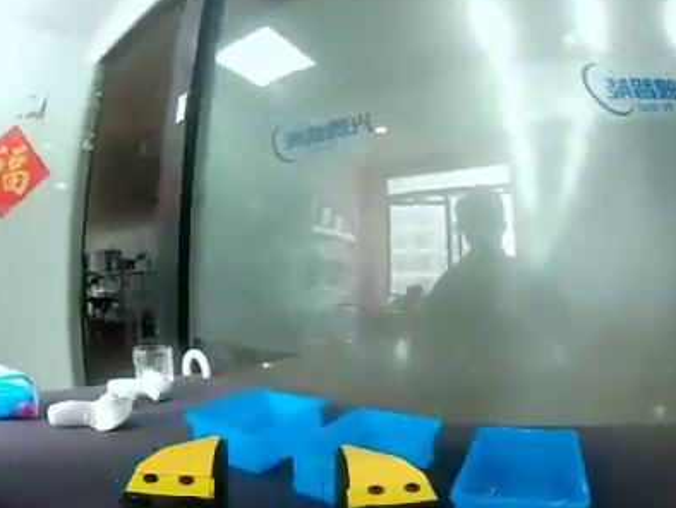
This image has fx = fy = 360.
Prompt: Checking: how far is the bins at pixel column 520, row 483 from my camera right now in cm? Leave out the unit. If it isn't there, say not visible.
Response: 30.4

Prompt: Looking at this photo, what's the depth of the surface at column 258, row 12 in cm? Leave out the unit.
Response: 85.1

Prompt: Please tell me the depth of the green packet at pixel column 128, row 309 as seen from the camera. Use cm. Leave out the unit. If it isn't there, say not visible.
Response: not visible

